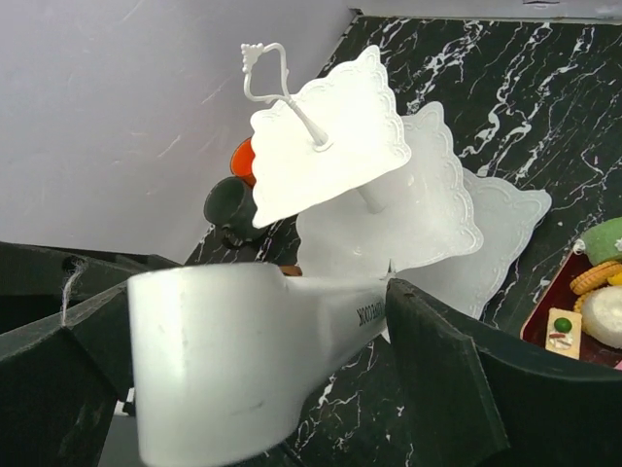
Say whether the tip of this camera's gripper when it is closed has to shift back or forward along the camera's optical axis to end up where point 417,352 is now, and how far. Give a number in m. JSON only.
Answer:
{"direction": "back", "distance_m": 0.034}

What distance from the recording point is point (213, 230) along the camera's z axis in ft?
2.721

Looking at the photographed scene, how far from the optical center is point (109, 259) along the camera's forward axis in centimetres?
21.5

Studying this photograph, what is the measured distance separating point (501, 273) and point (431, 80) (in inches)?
14.37

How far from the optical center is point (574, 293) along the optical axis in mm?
443

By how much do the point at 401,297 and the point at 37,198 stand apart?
2.316ft

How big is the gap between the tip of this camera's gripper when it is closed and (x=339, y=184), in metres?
0.210

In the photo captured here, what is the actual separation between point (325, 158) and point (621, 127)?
0.382 m

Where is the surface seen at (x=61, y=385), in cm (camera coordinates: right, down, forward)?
(-5.3, 3.3, 8.6)

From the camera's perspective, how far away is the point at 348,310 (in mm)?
126

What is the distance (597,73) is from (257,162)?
46.6 cm

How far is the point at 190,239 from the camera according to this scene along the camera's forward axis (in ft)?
2.777

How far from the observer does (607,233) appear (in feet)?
1.361

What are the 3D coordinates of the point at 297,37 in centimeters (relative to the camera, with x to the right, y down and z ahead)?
(-2.8, -40.3, 86.8)

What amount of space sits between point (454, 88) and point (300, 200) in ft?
1.427

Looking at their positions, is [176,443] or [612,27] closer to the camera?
[176,443]

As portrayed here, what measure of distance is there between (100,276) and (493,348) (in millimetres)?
160

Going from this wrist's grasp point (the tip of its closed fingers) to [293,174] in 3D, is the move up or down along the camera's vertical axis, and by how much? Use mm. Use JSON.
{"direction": "up", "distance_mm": 73}

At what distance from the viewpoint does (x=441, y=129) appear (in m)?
0.463

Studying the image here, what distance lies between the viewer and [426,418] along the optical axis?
4.28 inches

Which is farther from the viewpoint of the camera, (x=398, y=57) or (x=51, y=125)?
(x=398, y=57)

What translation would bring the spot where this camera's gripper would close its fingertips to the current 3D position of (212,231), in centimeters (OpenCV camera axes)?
(-18.0, -2.4, 67.9)

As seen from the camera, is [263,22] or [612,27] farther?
[263,22]

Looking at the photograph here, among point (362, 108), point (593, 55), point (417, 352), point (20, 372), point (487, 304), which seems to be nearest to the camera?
point (20, 372)

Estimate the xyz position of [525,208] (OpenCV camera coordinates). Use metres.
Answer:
(0.249, -0.029, 0.505)

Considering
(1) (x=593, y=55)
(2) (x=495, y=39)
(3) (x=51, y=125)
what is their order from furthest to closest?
(2) (x=495, y=39), (3) (x=51, y=125), (1) (x=593, y=55)

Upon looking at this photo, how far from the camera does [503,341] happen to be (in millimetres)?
88
